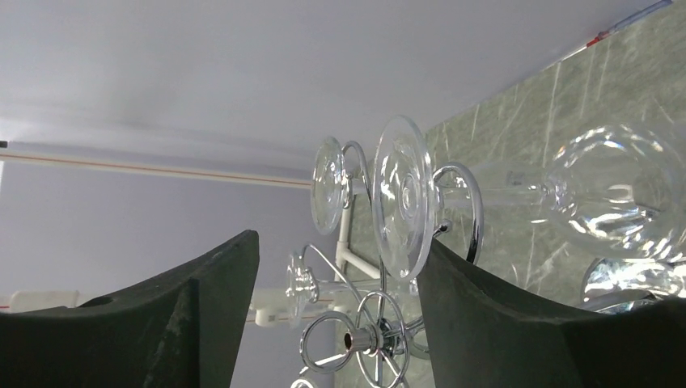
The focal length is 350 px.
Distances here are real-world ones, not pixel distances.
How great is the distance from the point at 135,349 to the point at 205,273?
0.03 m

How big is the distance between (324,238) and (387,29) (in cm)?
80.4

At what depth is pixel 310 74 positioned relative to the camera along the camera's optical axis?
55.1 cm

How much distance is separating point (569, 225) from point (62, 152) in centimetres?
112.8

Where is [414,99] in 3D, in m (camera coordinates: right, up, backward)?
(0.115, 0.163, -0.618)

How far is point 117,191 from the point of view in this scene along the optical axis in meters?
0.94

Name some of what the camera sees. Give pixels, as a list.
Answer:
- wine glass rack [356,339]

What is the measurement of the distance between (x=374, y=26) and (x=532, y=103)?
0.845 ft

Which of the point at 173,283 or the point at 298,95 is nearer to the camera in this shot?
the point at 173,283

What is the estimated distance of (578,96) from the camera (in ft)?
1.45

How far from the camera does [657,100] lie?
14.32 inches

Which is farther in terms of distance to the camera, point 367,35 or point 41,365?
point 367,35

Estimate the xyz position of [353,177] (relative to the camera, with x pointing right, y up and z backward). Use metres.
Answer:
(0.003, 0.010, -0.233)

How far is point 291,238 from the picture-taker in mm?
1106

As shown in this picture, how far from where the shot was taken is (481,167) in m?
0.58

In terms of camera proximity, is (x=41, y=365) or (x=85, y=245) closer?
(x=41, y=365)

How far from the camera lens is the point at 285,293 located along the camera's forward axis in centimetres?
58.6

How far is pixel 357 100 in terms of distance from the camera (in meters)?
0.63
